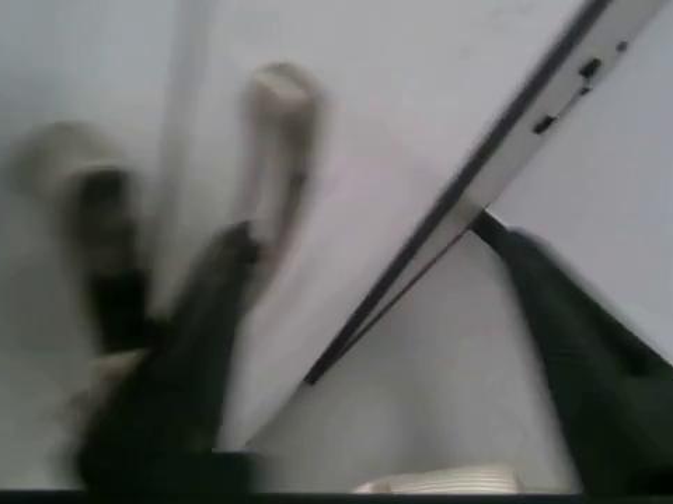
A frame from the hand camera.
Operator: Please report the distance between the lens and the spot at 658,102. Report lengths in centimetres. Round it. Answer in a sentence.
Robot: The z-distance from the camera to the spot at 658,102 is 74 cm.
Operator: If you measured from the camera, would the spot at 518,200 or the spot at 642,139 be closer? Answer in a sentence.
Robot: Measured from the camera, the closer of the spot at 518,200 and the spot at 642,139 is the spot at 642,139.
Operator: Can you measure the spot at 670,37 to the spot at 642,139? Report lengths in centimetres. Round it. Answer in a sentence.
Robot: distance from the spot at 670,37 to the spot at 642,139 is roughly 17 cm
